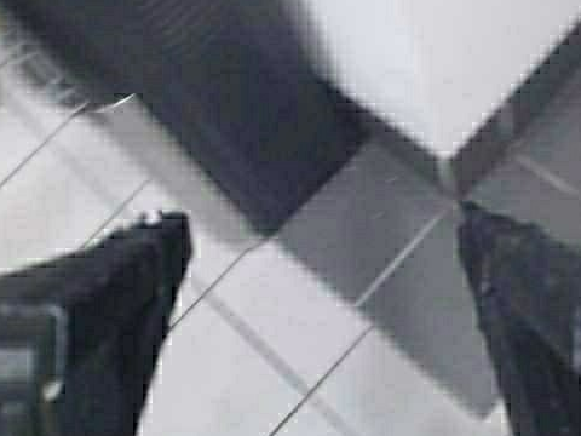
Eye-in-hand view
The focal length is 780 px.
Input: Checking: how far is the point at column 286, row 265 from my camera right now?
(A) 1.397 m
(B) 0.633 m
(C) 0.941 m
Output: A
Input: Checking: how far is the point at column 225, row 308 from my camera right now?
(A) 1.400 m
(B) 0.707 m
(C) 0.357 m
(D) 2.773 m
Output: A
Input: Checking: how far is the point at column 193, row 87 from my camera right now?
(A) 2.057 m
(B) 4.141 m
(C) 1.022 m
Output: C
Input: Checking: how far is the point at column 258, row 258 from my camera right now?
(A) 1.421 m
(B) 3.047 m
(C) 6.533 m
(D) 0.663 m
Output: A
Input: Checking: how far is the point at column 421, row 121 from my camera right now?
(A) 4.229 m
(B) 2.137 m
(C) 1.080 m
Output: C
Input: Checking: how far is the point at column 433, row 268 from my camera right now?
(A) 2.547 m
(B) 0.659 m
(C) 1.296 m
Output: C
